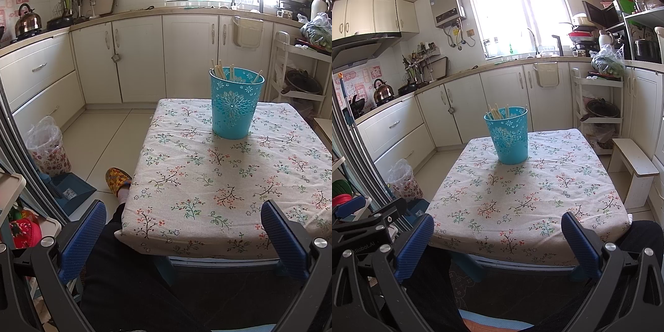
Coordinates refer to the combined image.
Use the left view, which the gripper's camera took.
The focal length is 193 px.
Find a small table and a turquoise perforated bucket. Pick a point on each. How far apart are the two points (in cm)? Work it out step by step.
Small table: at (230, 194), depth ~ 34.7 cm
Turquoise perforated bucket: at (235, 102), depth ~ 41.6 cm
Offset across the image ~ 19.2 cm
Depth offset = 41.6 - 34.7 = 6.9 cm
Straight-line distance = sqrt(offset across the image**2 + depth offset**2) = sqrt(19.2**2 + 6.9**2) = 20.4 cm
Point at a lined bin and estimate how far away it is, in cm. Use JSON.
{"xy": [48, 147], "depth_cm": 79.4}
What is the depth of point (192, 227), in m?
0.292
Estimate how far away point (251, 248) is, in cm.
27.5
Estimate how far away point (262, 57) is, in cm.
113.9
